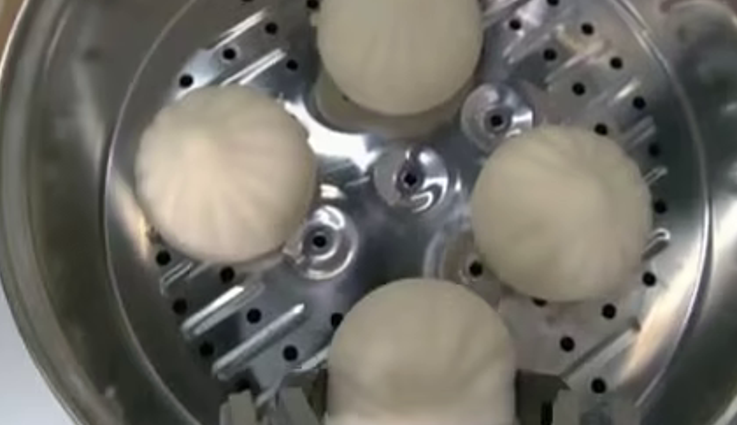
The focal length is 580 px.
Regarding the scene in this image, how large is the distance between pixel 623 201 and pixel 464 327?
0.261ft

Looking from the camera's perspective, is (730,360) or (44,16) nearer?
(730,360)

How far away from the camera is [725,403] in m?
0.177

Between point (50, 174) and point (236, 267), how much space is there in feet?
0.272

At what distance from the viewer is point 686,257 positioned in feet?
0.827

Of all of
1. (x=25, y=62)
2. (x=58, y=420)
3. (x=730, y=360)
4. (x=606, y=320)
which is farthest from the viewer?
(x=58, y=420)

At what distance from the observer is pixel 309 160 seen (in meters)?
0.250

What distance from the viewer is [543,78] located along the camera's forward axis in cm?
28.3

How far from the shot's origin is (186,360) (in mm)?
253

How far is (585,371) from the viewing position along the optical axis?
0.245 meters

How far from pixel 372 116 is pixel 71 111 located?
13.0 cm

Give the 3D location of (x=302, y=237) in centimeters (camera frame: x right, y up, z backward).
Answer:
(-3.0, -1.2, -26.7)

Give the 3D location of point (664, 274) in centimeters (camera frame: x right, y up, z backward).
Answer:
(13.4, -2.8, -25.3)

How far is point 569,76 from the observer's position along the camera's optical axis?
28.3cm

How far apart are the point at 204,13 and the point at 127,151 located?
8.1 centimetres

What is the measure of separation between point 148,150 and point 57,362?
0.303ft

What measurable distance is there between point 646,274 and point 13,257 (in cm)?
25.7

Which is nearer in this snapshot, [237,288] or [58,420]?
[237,288]

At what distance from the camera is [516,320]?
0.838ft

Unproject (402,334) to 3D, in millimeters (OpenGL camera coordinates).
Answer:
(14, -49, -229)

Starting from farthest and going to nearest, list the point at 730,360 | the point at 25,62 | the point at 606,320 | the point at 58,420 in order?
the point at 58,420 > the point at 606,320 > the point at 25,62 > the point at 730,360

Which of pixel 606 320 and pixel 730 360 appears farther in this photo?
pixel 606 320

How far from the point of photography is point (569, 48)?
0.940 ft
